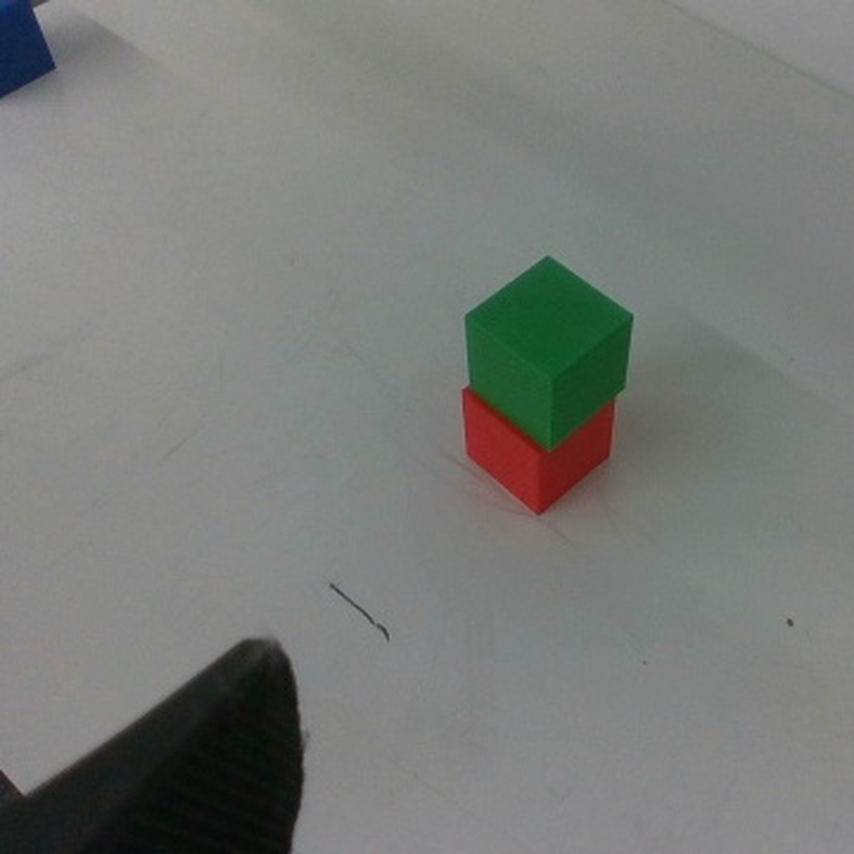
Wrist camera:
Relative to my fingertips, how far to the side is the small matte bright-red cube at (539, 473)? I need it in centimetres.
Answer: Best guess: 2.2 cm left.
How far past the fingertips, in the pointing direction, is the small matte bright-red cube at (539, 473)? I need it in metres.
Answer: 0.344 m ahead.
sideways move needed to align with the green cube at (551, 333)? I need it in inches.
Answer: Roughly 0.6 in left for the green cube at (551, 333).
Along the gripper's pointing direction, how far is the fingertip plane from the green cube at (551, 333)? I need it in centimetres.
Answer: It's 32.0 cm.
